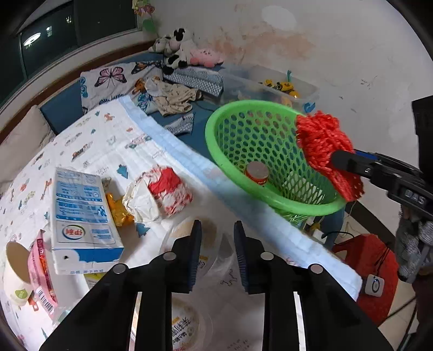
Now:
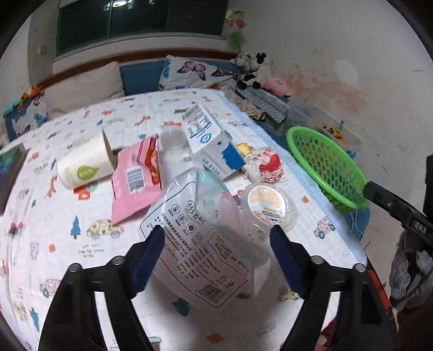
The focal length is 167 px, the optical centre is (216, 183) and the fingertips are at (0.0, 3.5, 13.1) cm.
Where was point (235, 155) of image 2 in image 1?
[101, 251]
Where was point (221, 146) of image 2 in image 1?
[71, 258]
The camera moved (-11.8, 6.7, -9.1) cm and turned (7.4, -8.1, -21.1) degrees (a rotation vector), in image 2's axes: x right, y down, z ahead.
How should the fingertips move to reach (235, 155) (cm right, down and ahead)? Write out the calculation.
Match in image 1: (101, 251)
Lens distortion: too large to triangulate
Estimated depth ~ 19.7 cm
Right of the camera = (x - centre x) * depth / focal length = (235 - 216) * 19.7 / 167 = 2.2 cm
Down from the camera = (y - centre y) * depth / focal length = (155 - 183) * 19.7 / 167 = -3.3 cm
From the fingertips = (right, down, depth) - fingertips = (2.2, -3.3, 19.7) - (0.0, 3.5, 13.1) = (2.2, -6.8, 6.6) cm
If I closed now, would that point be between the fingertips? no
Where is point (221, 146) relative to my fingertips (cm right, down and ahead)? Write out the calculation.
Match in image 1: (71, 258)
Lens distortion: too large to triangulate
Estimated depth ~ 18.0 cm
Right of the camera = (x - centre x) * depth / focal length = (221 - 216) * 18.0 / 167 = 0.5 cm
Down from the camera = (y - centre y) * depth / focal length = (146 - 183) * 18.0 / 167 = -4.0 cm
From the fingertips = (right, down, depth) - fingertips = (0.5, -4.0, 18.0) - (0.0, 3.5, 13.1) = (0.5, -7.5, 4.9) cm
If I closed now, would that point be between the fingertips? no
